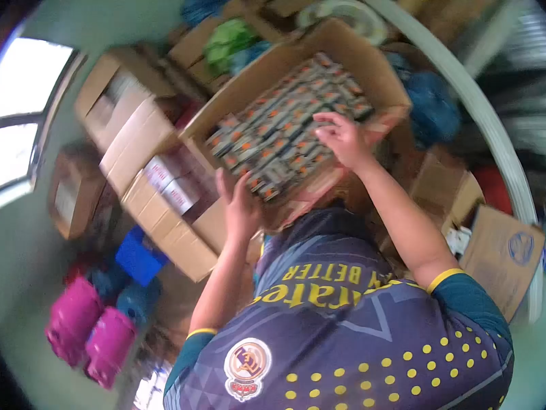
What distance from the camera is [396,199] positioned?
354 millimetres

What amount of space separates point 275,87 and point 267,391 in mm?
771

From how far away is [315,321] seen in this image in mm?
209

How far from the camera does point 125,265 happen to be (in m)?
1.19

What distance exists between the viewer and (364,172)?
38.0 centimetres

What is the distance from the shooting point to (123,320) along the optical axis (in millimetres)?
1129

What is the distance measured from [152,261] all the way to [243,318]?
1.11m

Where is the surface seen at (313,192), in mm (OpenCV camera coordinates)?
(103, -31, 528)

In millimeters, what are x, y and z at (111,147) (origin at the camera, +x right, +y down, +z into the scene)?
(-590, -212, 575)

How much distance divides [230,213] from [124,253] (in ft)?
3.90

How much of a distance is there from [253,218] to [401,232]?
1.084 feet

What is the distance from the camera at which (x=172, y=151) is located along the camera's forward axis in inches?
24.31

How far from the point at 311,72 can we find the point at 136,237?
4.079 ft

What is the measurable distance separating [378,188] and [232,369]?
1.251ft

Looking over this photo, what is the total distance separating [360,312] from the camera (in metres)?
0.20

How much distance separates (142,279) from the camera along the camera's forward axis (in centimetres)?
112.9

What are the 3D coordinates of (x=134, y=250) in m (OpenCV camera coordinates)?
(-0.893, 0.283, 1.107)

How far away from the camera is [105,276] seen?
1.27 meters
